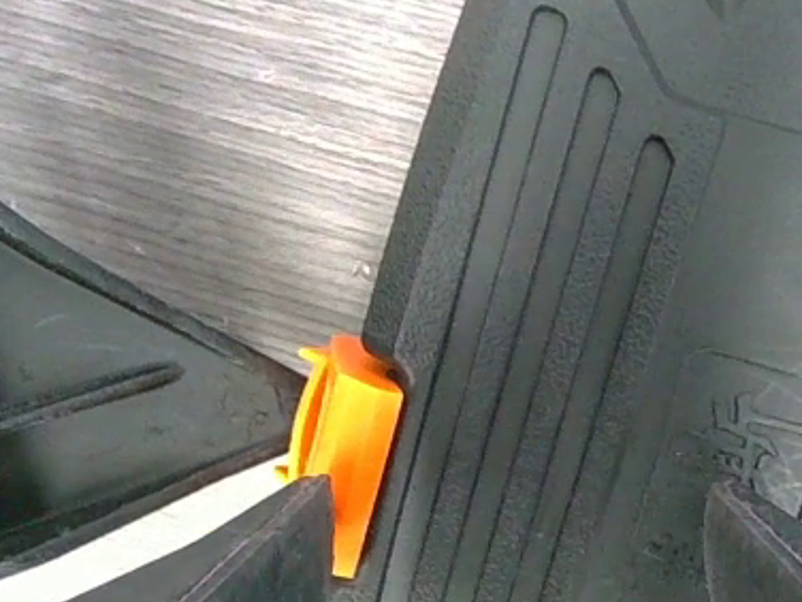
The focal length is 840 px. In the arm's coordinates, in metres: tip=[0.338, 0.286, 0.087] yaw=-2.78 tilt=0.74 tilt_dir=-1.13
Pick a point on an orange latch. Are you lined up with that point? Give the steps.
Orange latch: at (353, 400)
Spot straight below the gripper: (518, 491)
Offset right in the picture ≈ -0.030 m
Offset up in the picture ≈ 0.017 m
Picture right, in the arm's axes = (cos(yaw), sin(yaw)) = (cos(-2.78), sin(-2.78)) = (-0.935, -0.354)
Picture up, in the arm's axes = (-sin(yaw), cos(yaw)) = (0.354, -0.935)
Move = offset right × picture right + offset up × picture up = -0.030 × (-0.935, -0.354) + 0.017 × (0.354, -0.935) = (0.034, -0.005) m
Goal = tip + move = (0.338, 0.286) + (0.034, -0.005) = (0.372, 0.281) m
Distance to move = √(0.034² + (-0.005)²) = 0.034 m
Lined up (within 0.02 m)? 0.034 ≥ 0.02, so no
